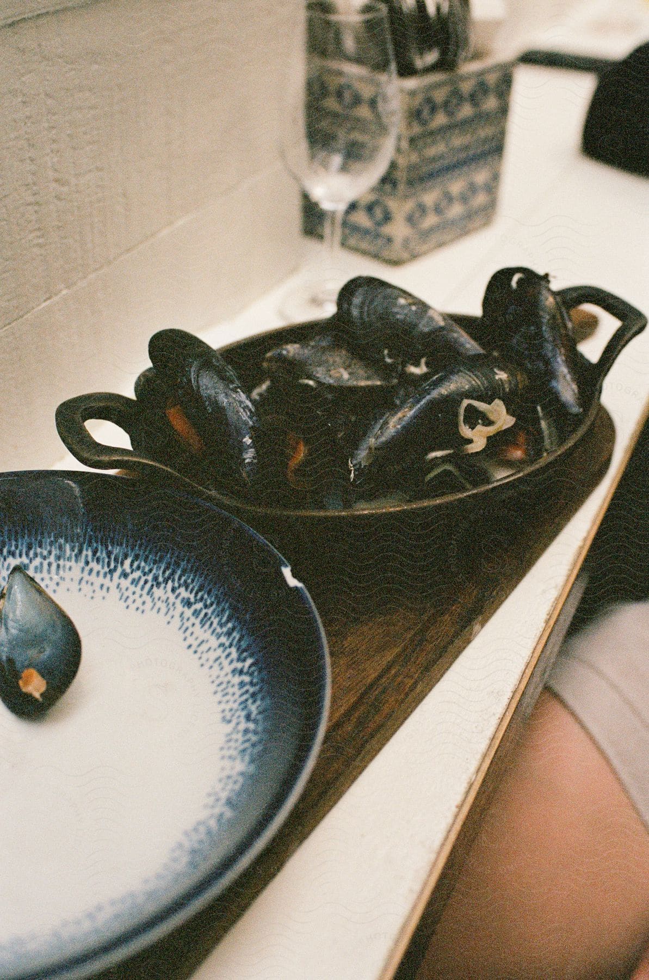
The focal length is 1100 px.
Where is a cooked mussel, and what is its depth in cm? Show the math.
Location: (442, 416)
Opposite edges: (351, 466), (521, 372)
Size in the image = √((521 - 351)² + (466 - 372)²) = 194 px
Physical size ≈ 7.5 cm
Depth = focal length · physical size / size in the image = 1100 · 7.5 / 194 = 42.5 cm
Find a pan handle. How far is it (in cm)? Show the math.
Location: (83, 437)
Opposite edges: (62, 402), (140, 464)
Size in the image = √((140 - 62)² + (464 - 402)²) = 100 px
Physical size ≈ 3.7 cm
Depth = focal length · physical size / size in the image = 1100 · 3.7 / 100 = 40.7 cm
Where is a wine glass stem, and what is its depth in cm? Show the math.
Location: (333, 236)
Opposite edges: (332, 269), (334, 210)
Size in the image = √((334 - 332)² + (269 - 210)²) = 59 px
Physical size ≈ 3.3 cm
Depth = focal length · physical size / size in the image = 1100 · 3.3 / 59 = 61.5 cm
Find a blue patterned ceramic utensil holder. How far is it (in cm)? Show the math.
Location: (430, 163)
Opposite edges: (369, 253), (496, 63)
Size in the image = √((496 - 369)² + (253 - 63)²) = 229 px
Physical size ≈ 13.5 cm
Depth = focal length · physical size / size in the image = 1100 · 13.5 / 229 = 64.8 cm
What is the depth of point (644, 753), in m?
0.446
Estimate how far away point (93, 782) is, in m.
0.361
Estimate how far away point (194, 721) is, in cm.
36.8
